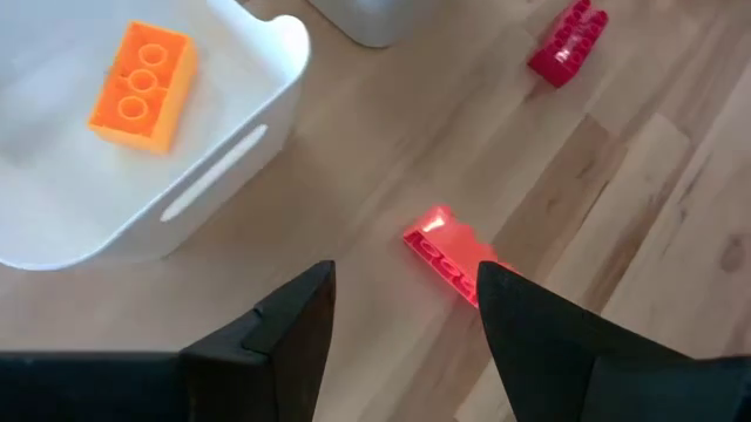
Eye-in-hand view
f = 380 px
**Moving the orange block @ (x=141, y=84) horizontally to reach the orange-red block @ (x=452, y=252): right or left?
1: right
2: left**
1

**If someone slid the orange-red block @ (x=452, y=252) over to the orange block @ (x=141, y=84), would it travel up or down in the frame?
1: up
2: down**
1

